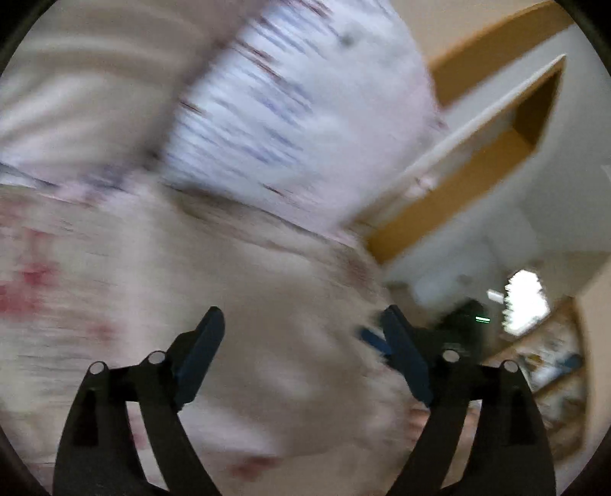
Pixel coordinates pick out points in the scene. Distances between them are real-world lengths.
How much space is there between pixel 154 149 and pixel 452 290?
4.41 meters

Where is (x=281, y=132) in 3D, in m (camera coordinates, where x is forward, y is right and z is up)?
(0.241, -0.025, 0.132)

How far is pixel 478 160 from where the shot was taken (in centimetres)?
119.2

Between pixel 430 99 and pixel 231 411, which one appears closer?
pixel 231 411

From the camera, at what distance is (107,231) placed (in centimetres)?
15.1

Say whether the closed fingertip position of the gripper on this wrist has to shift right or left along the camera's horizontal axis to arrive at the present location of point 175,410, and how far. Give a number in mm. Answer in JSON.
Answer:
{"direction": "left", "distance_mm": 39}

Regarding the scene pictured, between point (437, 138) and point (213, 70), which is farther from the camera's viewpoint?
point (437, 138)

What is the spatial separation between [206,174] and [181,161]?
0.112ft

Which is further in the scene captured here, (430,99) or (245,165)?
(430,99)

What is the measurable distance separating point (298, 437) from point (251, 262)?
207 millimetres

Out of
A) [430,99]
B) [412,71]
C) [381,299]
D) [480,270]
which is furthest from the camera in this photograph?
[480,270]

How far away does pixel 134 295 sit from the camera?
147mm

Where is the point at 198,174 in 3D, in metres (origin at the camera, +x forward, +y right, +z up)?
(0.235, -0.119, 0.083)

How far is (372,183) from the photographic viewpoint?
392 millimetres

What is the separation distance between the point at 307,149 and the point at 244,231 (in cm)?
13.5

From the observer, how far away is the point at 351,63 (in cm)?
20.5

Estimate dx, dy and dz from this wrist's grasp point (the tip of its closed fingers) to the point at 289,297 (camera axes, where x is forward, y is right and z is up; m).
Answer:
(0.169, -0.019, -0.027)

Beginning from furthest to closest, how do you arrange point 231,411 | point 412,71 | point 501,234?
point 501,234
point 412,71
point 231,411

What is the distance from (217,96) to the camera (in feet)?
0.61

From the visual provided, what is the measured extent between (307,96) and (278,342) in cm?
27.3

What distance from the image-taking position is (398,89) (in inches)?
10.31

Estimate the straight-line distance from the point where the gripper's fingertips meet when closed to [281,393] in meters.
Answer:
0.13

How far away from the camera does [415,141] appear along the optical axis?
1.243ft

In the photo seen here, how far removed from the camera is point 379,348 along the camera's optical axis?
0.854 ft

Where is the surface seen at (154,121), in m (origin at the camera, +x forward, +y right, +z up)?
(0.172, -0.149, 0.127)

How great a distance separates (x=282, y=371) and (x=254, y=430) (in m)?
0.07

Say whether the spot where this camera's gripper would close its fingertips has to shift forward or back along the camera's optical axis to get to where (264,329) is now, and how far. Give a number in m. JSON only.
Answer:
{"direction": "forward", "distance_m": 0.103}
